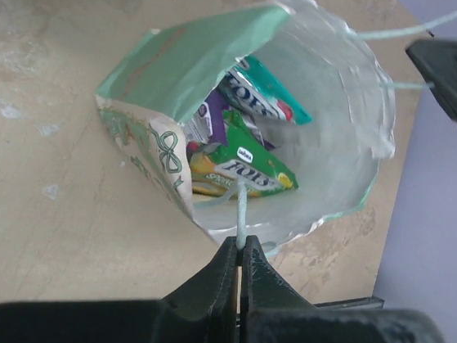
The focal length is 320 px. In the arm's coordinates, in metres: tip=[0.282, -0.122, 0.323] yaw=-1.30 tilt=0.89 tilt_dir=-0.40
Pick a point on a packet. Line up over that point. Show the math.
Packet: at (249, 86)
Going straight down, the gripper lands at: (96, 172)
Gap right in the image ≈ 0.108 m
Gap up in the image ≈ 0.093 m
Image right, in the arm's axes = (cos(yaw), sin(yaw)) = (cos(-1.30), sin(-1.30)) = (0.267, -0.964)
Image up, in the arm's axes = (-sin(yaw), cos(yaw)) = (0.964, 0.267)
Move = gap right × image right + gap up × image up = 0.108 × (0.267, -0.964) + 0.093 × (0.964, 0.267) = (0.118, -0.079) m
Goal = tip + move = (0.282, -0.122) + (0.118, -0.079) = (0.400, -0.201) m
Distance to move = √(0.118² + (-0.079)²) = 0.142 m
Already lined up (within 0.02 m)? 0.142 ≥ 0.02, so no
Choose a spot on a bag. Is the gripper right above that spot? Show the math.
Bag: at (358, 103)
Going straight down, the gripper lands at: (96, 172)
Gap right in the image ≈ 0.192 m
Gap up in the image ≈ 0.078 m
Image right, in the arm's axes = (cos(yaw), sin(yaw)) = (cos(-1.30), sin(-1.30)) = (0.267, -0.964)
Image up, in the arm's axes = (-sin(yaw), cos(yaw)) = (0.964, 0.267)
Move = gap right × image right + gap up × image up = 0.192 × (0.267, -0.964) + 0.078 × (0.964, 0.267) = (0.126, -0.164) m
Goal = tip + move = (0.282, -0.122) + (0.126, -0.164) = (0.408, -0.286) m
Distance to move = √(0.126² + (-0.164)²) = 0.207 m
Lined up (within 0.02 m)? 0.207 ≥ 0.02, so no
